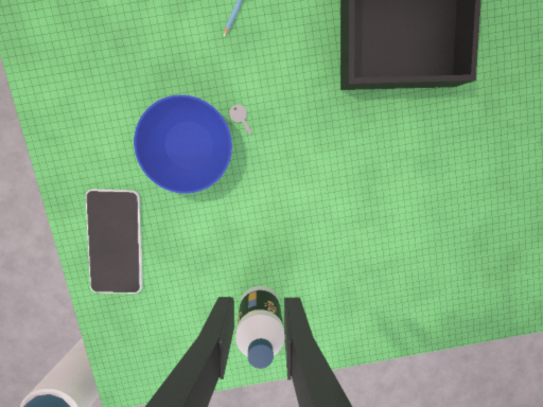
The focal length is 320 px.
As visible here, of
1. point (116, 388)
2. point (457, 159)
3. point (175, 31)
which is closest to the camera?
point (175, 31)

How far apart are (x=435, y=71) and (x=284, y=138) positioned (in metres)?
0.228

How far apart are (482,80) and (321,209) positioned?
0.290 meters

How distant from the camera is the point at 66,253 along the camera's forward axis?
18.36 inches

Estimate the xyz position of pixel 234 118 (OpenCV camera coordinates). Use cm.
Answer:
(-5.1, -11.8, 44.3)

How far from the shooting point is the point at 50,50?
1.387 feet

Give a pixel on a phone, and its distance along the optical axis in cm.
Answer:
(115, 241), 45.8 cm

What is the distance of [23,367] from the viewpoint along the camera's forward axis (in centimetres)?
137.9

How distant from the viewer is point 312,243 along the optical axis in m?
0.480

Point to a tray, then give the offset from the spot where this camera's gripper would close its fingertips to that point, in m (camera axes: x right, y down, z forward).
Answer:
(408, 43), offset (0.193, -0.265, 0.301)

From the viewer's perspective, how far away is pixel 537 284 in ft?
1.661

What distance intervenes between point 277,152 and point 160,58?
0.658 feet

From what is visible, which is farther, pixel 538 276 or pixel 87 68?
pixel 538 276

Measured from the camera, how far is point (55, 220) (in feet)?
1.504

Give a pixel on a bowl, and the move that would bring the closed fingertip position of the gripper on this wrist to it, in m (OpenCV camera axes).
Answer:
(182, 143), offset (-0.118, -0.130, 0.308)

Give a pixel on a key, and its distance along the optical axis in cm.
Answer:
(240, 116), 44.3 cm

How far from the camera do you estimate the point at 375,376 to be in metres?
1.459

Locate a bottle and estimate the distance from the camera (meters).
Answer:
(260, 325), 0.390 meters

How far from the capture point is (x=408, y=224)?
48.2 cm

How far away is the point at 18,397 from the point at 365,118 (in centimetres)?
183.9

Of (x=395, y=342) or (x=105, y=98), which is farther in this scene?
(x=395, y=342)

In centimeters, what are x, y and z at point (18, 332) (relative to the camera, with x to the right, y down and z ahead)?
(-107.0, 54.5, 135.3)
